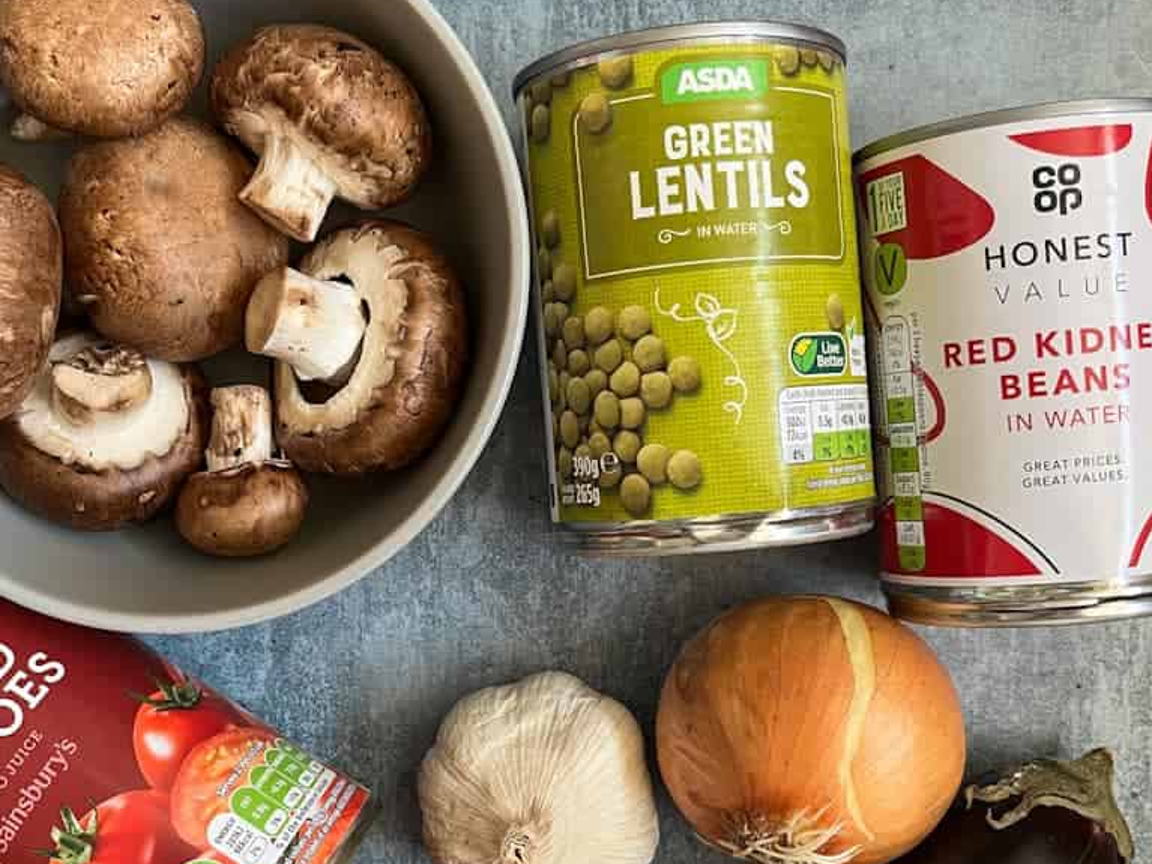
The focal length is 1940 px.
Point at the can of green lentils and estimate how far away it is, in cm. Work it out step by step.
Position in the image: (699, 286)
Endpoints: (681, 27), (717, 546)
Span in the image = sqrt((717 - 681)^2 + (546 - 27)^2) = 520 px
Physical span ≈ 10.6 cm
Distance = focal length * physical span / span in the image = 1940 * 10.6 / 520 = 39.5 cm
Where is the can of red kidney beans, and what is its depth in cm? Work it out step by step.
Position in the image: (1040, 362)
Endpoints: (1032, 105), (1046, 622)
Span in the image = sqrt((1046 - 1032)^2 + (622 - 105)^2) = 517 px
Physical span ≈ 10.5 cm
Distance = focal length * physical span / span in the image = 1940 * 10.5 / 517 = 39.4 cm
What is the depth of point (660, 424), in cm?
39.6
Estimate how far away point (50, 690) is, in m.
0.396
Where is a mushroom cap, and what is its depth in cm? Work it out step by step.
Position in the image: (386, 356)
Endpoints: (349, 474), (418, 230)
Span in the image = sqrt((418 - 349)^2 + (474 - 230)^2) = 254 px
Physical span ≈ 5.3 cm
Distance = focal length * physical span / span in the image = 1940 * 5.3 / 254 = 40.5 cm
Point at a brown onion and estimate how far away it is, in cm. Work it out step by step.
Position in the image: (810, 735)
Endpoints: (658, 706), (962, 768)
Span in the image = sqrt((962 - 658)^2 + (768 - 706)^2) = 310 px
Physical span ≈ 6.7 cm
Distance = focal length * physical span / span in the image = 1940 * 6.7 / 310 = 41.9 cm
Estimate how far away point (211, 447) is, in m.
0.416
